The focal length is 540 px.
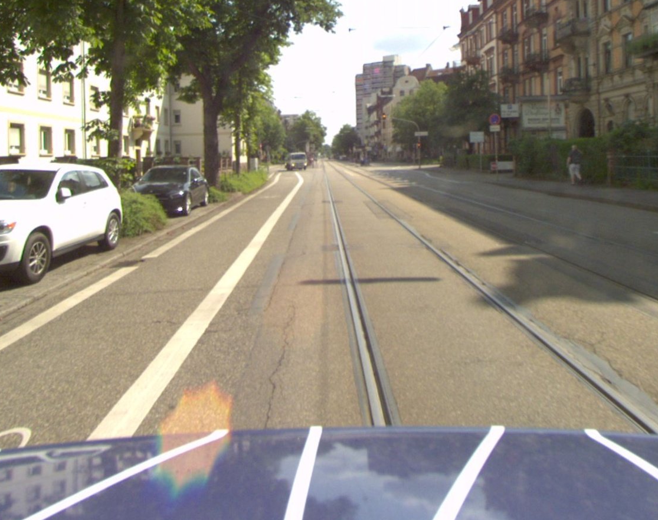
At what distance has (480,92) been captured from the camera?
4881 cm

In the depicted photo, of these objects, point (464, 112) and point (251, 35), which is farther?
point (464, 112)

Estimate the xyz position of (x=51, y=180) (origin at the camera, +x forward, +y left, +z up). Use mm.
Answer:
(8068, 4269, 1216)

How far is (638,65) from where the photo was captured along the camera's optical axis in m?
28.3

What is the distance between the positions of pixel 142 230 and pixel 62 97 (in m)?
22.0

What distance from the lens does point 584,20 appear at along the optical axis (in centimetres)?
3233

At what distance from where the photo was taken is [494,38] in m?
50.5

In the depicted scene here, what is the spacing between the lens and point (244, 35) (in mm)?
23270

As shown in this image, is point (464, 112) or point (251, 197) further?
point (464, 112)

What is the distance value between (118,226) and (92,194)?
2.86ft

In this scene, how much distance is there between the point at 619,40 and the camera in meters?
29.8

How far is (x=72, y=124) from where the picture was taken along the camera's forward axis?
30.2m

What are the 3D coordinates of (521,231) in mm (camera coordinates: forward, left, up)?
(11299, -3982, 635)

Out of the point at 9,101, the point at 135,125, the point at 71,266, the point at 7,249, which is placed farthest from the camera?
the point at 135,125

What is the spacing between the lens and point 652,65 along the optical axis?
23958mm

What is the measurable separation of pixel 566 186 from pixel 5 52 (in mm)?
21225

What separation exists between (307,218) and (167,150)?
39277mm

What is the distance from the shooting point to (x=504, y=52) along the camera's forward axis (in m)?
48.7

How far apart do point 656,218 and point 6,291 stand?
1417 cm

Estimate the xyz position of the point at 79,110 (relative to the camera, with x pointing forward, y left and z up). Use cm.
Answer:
(3098, 1508, 899)

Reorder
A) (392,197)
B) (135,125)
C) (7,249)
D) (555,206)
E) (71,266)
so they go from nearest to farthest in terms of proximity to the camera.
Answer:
1. (7,249)
2. (71,266)
3. (555,206)
4. (392,197)
5. (135,125)

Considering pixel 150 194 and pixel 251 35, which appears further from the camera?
pixel 251 35

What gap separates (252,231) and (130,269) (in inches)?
147
